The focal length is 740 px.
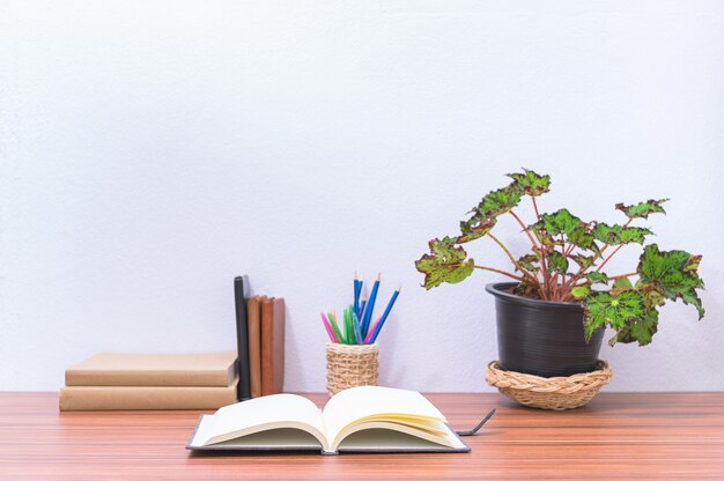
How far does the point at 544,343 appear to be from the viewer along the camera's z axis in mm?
1132

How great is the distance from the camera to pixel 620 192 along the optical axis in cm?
134

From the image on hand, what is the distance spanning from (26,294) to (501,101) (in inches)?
36.5

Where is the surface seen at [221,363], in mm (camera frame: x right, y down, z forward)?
(-231, 203, 1213)

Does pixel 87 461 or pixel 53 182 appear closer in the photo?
pixel 87 461

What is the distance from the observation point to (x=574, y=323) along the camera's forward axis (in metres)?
1.12

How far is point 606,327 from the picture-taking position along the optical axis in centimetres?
122

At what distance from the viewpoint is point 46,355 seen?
1.33m

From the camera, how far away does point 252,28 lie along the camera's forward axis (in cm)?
133

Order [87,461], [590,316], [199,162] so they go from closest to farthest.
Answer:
1. [87,461]
2. [590,316]
3. [199,162]

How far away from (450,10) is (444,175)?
298 mm

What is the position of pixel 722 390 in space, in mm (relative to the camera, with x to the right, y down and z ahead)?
(658, 274, 1346)

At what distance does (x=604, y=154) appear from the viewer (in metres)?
1.34

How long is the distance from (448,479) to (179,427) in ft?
1.39

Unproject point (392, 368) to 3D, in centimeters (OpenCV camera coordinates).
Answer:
(6, 23, 133)

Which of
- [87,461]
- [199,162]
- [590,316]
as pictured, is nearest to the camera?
[87,461]

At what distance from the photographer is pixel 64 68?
133cm

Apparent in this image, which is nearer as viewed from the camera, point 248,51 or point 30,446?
point 30,446

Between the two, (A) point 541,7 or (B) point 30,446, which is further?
(A) point 541,7

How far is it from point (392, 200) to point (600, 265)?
38cm

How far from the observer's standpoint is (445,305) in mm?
1335

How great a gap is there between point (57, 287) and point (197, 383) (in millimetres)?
365

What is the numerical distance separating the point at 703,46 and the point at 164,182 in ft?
3.32
